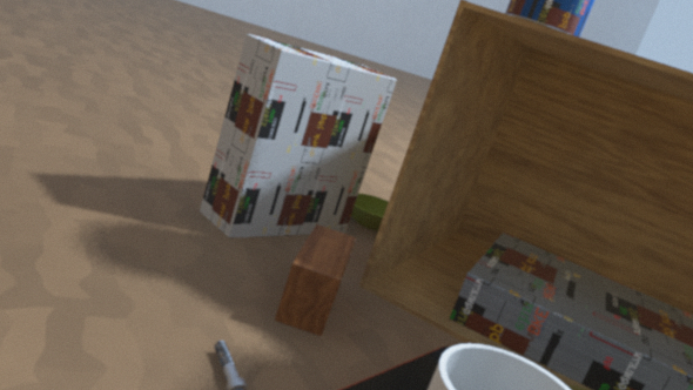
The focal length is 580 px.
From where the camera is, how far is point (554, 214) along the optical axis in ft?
2.557

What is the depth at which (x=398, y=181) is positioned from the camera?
555 millimetres

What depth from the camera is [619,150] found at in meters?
0.732

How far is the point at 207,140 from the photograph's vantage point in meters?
0.918

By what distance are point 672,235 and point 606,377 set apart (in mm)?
293

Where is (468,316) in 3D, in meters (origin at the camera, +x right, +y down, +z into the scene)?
(0.118, 0.118, 0.558)

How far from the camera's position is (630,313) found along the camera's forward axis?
587mm

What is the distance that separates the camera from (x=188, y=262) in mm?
529

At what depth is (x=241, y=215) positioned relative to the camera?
60.1 cm

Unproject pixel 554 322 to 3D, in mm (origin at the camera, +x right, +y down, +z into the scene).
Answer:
(191, 117, 524)

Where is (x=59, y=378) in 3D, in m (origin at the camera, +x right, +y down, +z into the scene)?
(-0.165, 0.106, 0.350)

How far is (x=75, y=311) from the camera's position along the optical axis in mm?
414

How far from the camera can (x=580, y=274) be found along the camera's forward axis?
66.3 centimetres

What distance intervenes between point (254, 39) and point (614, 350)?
44.5cm
